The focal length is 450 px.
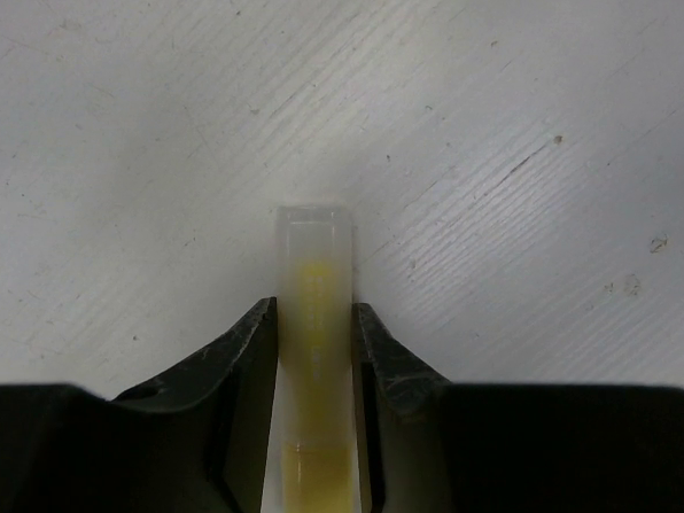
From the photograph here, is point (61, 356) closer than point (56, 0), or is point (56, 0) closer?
point (56, 0)

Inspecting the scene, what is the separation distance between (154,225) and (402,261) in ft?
0.27

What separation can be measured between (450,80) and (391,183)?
0.04 m

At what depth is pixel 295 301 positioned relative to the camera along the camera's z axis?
0.14 meters

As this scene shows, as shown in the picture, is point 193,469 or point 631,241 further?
point 631,241

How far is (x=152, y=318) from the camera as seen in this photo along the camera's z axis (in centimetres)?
15.2

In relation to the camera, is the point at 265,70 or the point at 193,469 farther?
the point at 265,70

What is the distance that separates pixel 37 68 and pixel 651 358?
22.0 cm

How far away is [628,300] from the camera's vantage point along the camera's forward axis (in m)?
0.15

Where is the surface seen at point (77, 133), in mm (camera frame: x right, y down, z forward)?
(-83, -39, 139)

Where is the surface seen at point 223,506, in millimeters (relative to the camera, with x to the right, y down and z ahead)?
(-21, 44, 78)

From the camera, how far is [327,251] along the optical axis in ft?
0.46

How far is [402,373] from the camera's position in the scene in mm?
87

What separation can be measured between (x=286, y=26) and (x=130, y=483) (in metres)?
0.12

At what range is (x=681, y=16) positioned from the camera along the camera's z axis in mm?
132

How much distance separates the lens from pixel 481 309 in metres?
0.15

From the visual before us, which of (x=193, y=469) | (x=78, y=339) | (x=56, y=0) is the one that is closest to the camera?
(x=193, y=469)

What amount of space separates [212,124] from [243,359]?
79 mm

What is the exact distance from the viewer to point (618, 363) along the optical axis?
154mm

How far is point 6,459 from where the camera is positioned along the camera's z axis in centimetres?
3.2

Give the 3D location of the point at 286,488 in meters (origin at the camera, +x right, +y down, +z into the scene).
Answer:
(-0.019, 0.078, 0.150)

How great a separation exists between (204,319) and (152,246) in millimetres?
30

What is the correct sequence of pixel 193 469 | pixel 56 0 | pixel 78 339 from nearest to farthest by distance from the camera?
pixel 193 469
pixel 56 0
pixel 78 339
